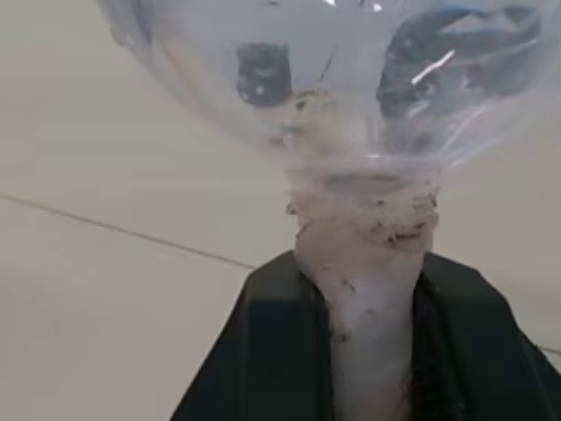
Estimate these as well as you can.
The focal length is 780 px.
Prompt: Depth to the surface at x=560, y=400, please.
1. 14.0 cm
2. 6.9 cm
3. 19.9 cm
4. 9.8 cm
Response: 2.

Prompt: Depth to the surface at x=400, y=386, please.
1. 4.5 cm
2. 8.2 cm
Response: 2.

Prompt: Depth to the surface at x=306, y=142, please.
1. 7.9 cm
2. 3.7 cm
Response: 1.

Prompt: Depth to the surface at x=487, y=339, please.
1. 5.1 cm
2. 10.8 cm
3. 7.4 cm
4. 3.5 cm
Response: 3.

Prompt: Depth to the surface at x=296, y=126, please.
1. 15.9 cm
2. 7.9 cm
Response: 2.

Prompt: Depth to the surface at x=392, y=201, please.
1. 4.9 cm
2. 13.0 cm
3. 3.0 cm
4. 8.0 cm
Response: 4.

